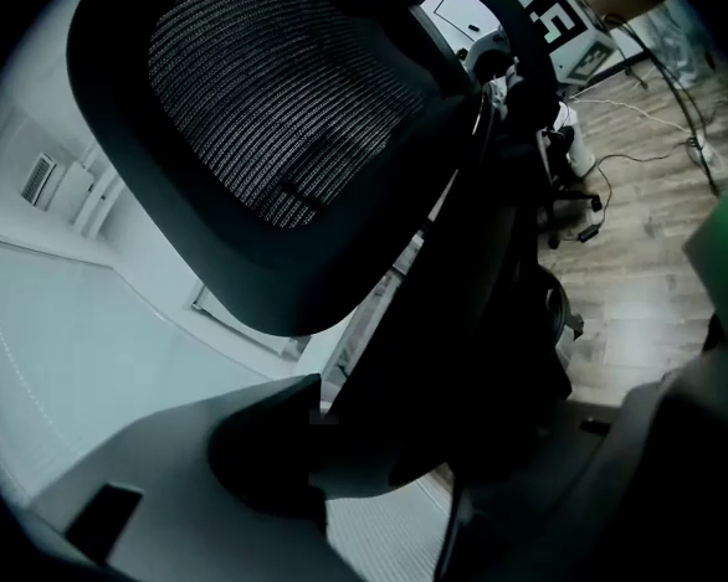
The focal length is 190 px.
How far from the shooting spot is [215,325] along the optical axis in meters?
1.390

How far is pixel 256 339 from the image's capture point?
1536 mm

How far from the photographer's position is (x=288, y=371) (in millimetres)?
1484

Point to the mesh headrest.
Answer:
(273, 103)

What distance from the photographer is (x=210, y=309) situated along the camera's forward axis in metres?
1.397

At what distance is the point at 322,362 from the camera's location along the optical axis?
0.971m

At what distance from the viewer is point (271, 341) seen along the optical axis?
1.579 metres
